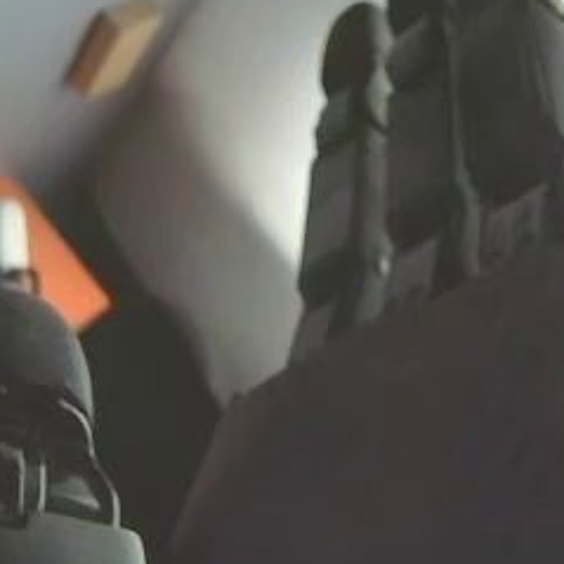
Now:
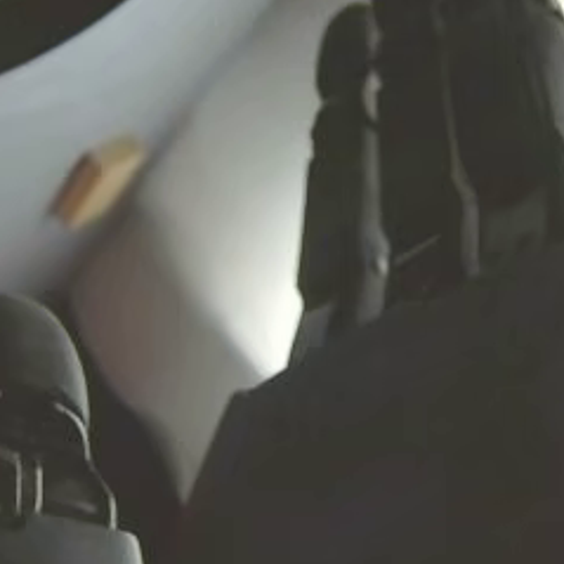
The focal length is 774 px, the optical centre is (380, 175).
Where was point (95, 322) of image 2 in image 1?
[119, 208]
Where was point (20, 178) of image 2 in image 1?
[30, 32]
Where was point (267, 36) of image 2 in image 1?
out of view
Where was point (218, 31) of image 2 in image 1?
out of view
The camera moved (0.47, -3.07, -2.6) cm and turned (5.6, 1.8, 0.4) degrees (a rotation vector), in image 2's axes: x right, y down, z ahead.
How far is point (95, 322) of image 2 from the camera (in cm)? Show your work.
In image 1: (119, 208)
Lens distortion: small
With the camera's turn undone = (119, 208) rotated by (-5.6, -1.8, -0.4) degrees = (90, 287)
Disparity in y = 287 - 322 = -35 px
Pixels from centre = 287 - 175 = 112 px
Depth = (focal length * move down - pixels from centre * move ahead) / disparity = (774 * (-3.07) - 112 * (-2.6)) / (-35) = (-2376.18 - (-291.2)) / (-35) = -2084.98 / (-35) = 59.6 cm
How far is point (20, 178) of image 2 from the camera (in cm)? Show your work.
In image 1: (30, 32)
Lens distortion: small
With the camera's turn undone = (30, 32) rotated by (-5.6, -1.8, -0.4) degrees = (4, 110)
Disparity in y = 110 - 178 = -68 px
Pixels from centre = 110 - 175 = -65 px
Depth = (focal length * move down - pixels from centre * move ahead) / disparity = (774 * (-3.07) - (-65) * (-2.6)) / (-68) = (-2376.18 - 169) / (-68) = -2545.18 / (-68) = 37.4 cm
